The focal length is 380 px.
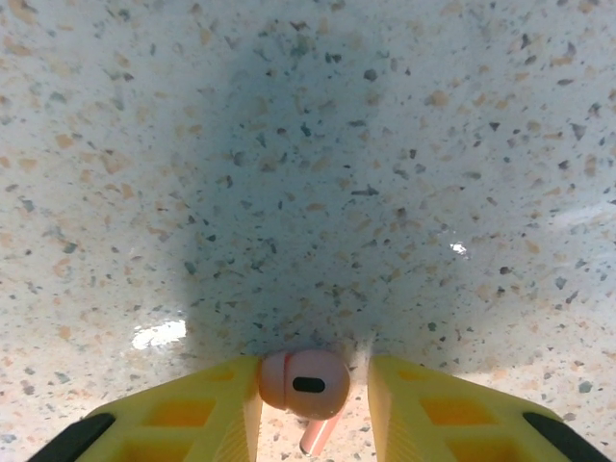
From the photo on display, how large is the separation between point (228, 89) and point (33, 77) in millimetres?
36

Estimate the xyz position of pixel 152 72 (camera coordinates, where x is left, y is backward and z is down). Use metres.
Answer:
(0.029, -0.070, -0.030)

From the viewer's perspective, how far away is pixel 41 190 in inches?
3.03

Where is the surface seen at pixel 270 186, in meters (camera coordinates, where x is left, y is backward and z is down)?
(0.008, -0.078, -0.010)

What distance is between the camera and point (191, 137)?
74mm

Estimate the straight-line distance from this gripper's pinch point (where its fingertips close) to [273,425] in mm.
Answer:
21

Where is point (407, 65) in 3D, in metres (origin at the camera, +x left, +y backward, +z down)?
(-0.018, -0.070, -0.032)

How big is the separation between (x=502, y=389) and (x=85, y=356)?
106 mm

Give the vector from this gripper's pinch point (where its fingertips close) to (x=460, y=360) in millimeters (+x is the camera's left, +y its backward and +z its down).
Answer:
(-36, 0, -3)

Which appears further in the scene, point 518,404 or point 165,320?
point 165,320

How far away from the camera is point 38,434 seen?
0.324ft

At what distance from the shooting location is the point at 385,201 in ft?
0.260

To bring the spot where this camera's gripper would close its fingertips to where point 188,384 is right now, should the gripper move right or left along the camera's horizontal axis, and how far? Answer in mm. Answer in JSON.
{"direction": "left", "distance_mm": 26}

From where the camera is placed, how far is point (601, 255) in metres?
0.084

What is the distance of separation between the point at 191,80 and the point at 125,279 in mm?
46

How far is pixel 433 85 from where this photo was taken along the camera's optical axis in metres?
0.072

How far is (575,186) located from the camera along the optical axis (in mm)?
79

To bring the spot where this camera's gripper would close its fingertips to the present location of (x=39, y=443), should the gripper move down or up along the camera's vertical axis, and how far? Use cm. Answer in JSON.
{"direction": "down", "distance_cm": 2.1}

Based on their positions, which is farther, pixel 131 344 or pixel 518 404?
pixel 131 344

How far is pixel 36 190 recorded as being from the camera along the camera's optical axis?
0.252 ft

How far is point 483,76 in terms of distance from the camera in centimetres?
7.1

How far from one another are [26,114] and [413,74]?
0.075m

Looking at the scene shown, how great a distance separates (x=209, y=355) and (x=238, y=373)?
0.015 metres
